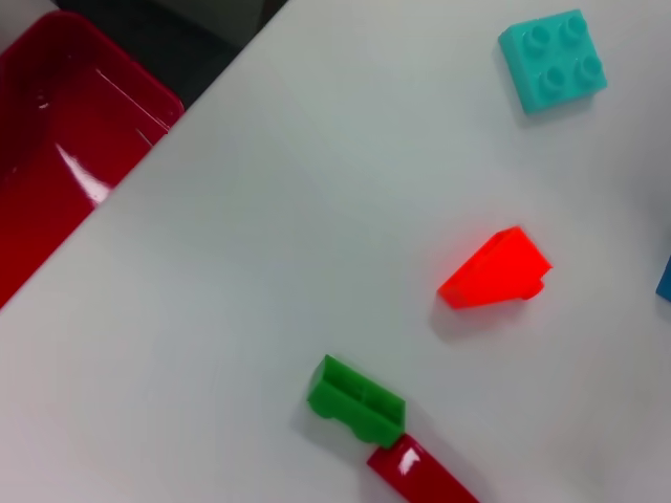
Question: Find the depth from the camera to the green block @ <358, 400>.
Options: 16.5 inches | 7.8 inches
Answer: 7.8 inches

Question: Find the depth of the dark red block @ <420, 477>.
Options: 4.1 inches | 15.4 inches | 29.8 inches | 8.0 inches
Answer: 8.0 inches

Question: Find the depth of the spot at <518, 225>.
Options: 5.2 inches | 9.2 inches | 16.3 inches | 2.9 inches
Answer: 9.2 inches

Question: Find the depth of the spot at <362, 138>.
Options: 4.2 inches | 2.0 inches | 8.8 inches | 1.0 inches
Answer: 8.8 inches

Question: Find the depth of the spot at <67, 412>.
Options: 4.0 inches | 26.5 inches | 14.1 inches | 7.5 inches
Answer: 7.5 inches

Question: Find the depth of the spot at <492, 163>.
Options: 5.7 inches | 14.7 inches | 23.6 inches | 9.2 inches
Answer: 9.2 inches

